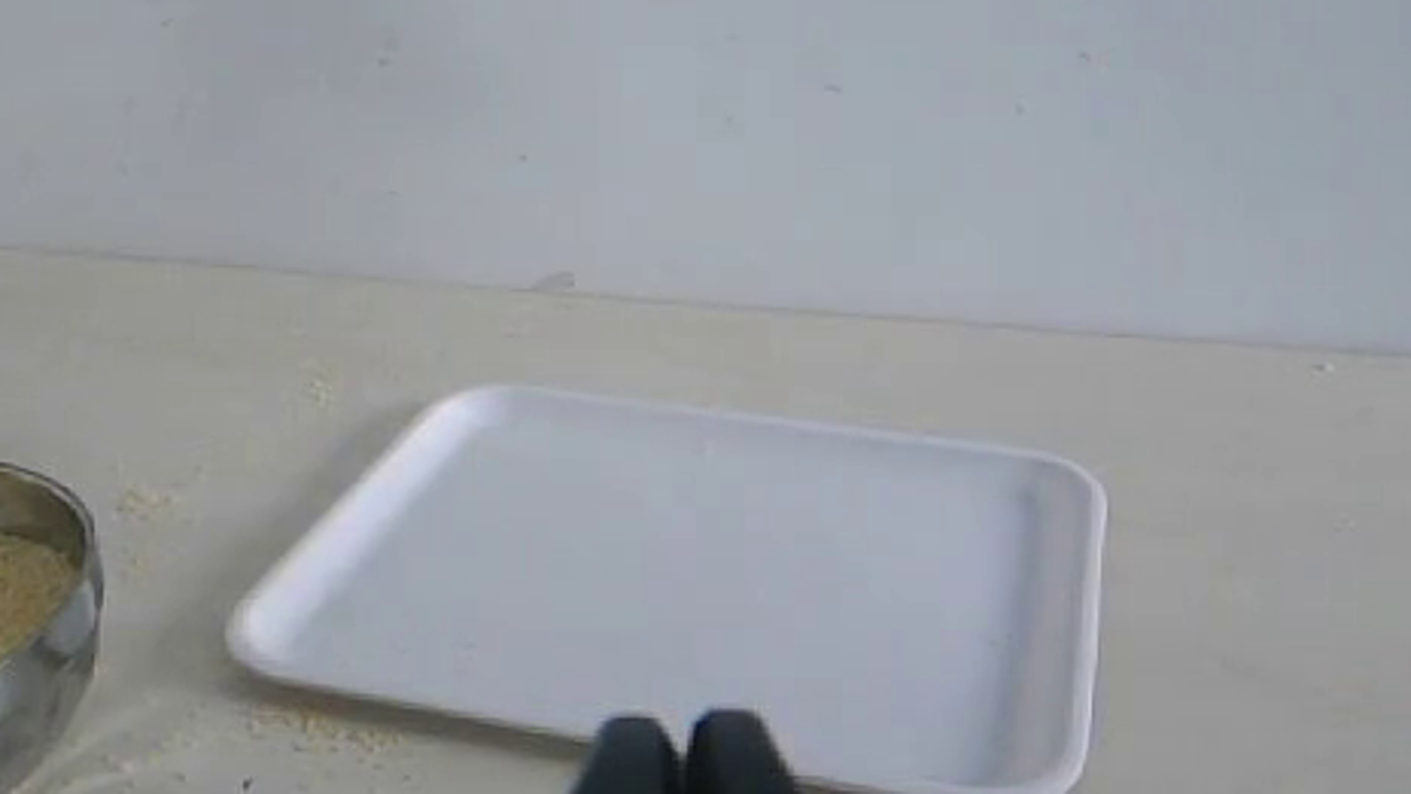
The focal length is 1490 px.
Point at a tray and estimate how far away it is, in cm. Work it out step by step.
Pixel: (551, 561)
Endpoints: (319, 526), (1097, 646)
Size in pixels = √((1097 − 319)² + (646 − 526)²) = 787 px
Actual size ≈ 26.5 cm
Depth = focal length × actual size / size in pixels = 1490 × 26.5 / 787 = 50.2 cm
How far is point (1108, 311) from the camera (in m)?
0.676
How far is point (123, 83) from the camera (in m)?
0.730
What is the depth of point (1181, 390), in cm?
63.1
